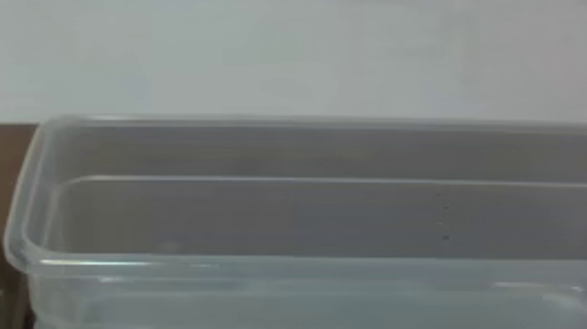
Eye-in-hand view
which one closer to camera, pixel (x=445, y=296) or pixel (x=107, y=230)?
pixel (x=445, y=296)
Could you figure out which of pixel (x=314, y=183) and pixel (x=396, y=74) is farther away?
pixel (x=396, y=74)
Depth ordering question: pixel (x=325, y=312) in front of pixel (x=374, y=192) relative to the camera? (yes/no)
yes
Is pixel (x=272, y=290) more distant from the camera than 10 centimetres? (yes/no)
yes
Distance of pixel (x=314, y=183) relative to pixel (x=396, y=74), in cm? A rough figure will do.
about 28 centimetres
